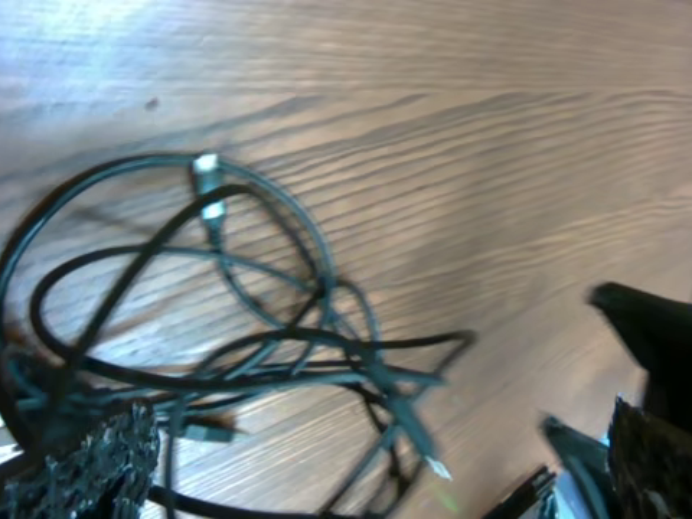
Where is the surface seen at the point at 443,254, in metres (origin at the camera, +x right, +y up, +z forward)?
(0.070, 0.004, 0.332)

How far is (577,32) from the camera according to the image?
332 millimetres

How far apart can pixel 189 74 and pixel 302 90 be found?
52 millimetres

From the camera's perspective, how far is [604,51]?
1.180 feet

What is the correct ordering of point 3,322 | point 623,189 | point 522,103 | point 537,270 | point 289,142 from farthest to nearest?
point 623,189 → point 537,270 → point 522,103 → point 289,142 → point 3,322

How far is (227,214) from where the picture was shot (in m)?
0.228

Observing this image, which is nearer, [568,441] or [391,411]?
[568,441]

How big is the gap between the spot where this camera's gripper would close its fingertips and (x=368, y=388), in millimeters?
249

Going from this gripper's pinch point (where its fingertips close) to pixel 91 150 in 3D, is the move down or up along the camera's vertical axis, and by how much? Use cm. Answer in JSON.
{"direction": "up", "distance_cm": 7.5}

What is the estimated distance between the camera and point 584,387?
1.989ft

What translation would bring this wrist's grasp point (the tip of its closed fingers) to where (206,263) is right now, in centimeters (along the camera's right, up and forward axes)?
(-7.4, 3.2, 13.6)

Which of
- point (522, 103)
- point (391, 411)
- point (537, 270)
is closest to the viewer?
point (522, 103)

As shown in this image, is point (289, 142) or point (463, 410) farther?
point (463, 410)

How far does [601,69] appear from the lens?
36.6 cm

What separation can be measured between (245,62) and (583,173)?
0.327 m

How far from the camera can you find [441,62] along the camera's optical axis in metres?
0.269

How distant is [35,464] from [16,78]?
0.150 metres

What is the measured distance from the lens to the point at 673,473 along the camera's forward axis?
0.071 m

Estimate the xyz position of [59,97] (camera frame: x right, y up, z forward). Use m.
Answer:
(-0.102, 0.058, 0.176)

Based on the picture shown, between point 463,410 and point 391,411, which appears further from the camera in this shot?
point 463,410

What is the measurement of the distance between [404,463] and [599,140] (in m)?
0.335

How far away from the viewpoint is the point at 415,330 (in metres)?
0.345

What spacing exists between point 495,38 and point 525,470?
1.722 ft

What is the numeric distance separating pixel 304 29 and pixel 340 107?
4.0 centimetres

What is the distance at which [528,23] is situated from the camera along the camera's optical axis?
29.9 cm

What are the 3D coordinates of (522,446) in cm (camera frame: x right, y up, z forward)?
(21.3, -22.5, 54.6)

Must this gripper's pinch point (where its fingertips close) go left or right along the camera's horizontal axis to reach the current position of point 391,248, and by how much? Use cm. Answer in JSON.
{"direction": "right", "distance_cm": 2.2}
